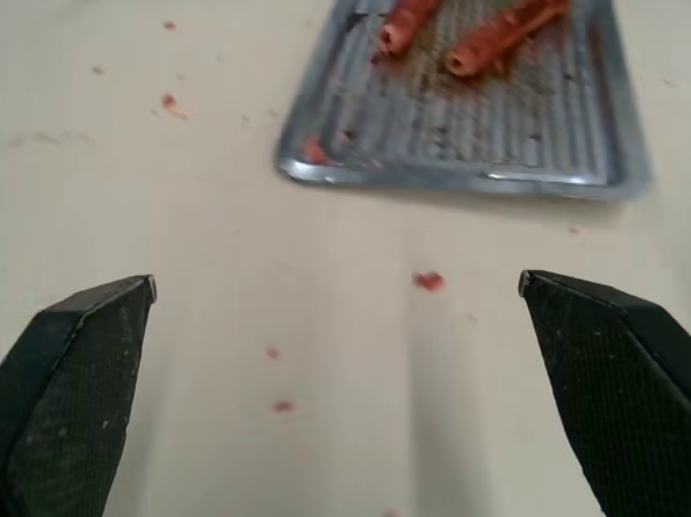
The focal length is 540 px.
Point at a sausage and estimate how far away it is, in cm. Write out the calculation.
Position in the image: (497, 35)
Endpoints: (498, 14), (517, 43)
Size in pixels = √((517 − 498)² + (43 − 14)²) = 35 px
True size ≈ 1.7 cm
Distance from the camera = focal length × true size ÷ size in pixels = 540 × 1.7 ÷ 35 = 26.2 cm
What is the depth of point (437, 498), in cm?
14.7
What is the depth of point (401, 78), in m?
0.260
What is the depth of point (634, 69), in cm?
25.4
